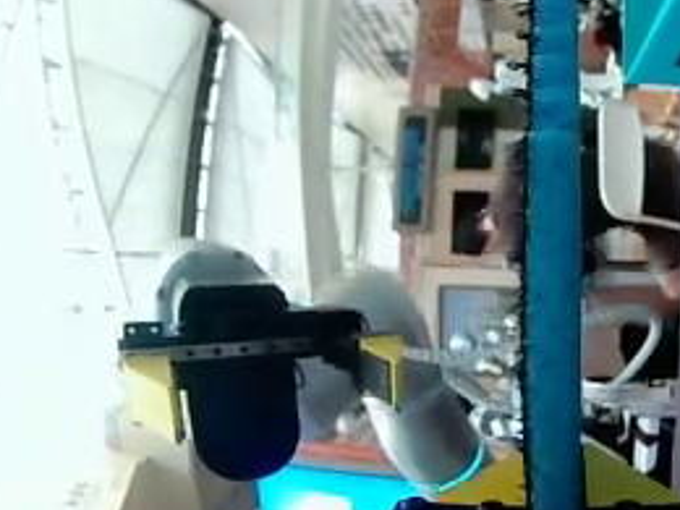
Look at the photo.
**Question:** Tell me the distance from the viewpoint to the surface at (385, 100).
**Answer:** 761.8 centimeters

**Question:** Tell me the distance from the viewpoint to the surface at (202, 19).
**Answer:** 827.9 centimeters

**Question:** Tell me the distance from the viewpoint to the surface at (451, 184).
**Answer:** 703.8 centimeters

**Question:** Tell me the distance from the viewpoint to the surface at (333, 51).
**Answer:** 711.9 centimeters

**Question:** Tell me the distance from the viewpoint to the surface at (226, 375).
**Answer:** 29.7 centimeters

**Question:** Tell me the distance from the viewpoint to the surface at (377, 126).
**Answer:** 783.2 centimeters

